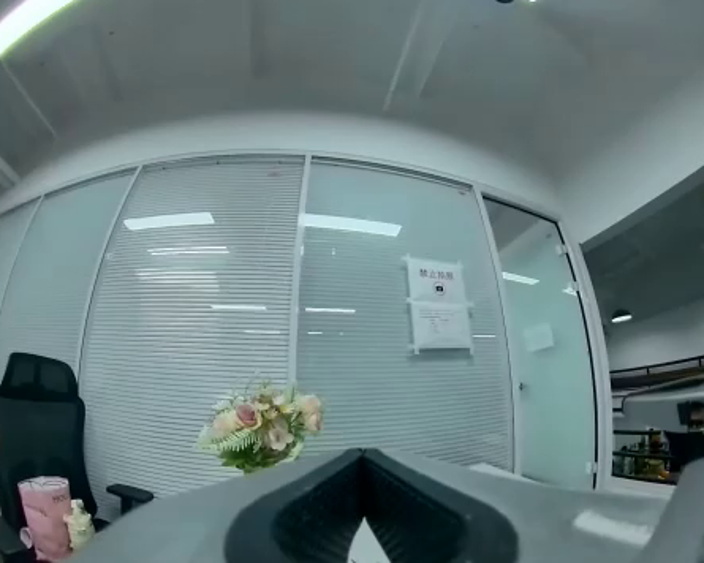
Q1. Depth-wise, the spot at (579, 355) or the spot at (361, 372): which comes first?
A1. spot at (361, 372)

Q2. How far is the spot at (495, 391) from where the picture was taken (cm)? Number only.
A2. 98.4

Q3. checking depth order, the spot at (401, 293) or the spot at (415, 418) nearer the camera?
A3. spot at (415, 418)

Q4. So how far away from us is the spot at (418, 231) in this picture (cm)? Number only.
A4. 127.9

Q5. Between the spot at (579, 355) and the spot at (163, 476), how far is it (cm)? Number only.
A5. 260.6

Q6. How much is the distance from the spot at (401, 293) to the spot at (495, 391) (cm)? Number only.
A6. 69.2

